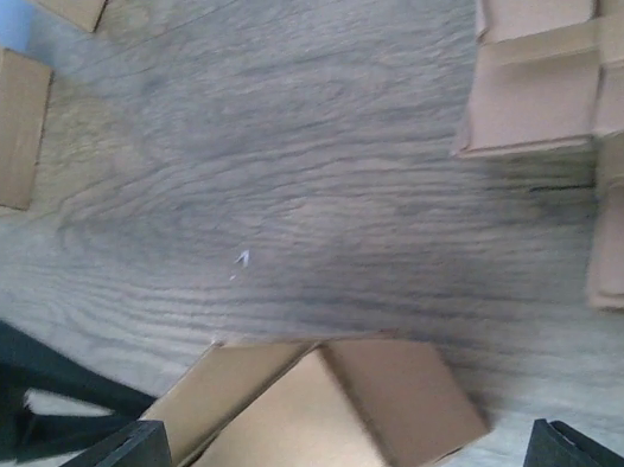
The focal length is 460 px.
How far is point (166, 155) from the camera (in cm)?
39.8
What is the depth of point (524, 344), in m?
0.210
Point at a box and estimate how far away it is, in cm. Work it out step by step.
Position in the image: (6, 85)
Opposite edges: (7, 50), (7, 212)
Span in the image = 212 - 50 = 162 px
True span: about 18.6 cm
Depth = focal length * true span / span in the image = 460 * 18.6 / 162 = 52.8 cm
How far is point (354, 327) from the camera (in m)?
0.264
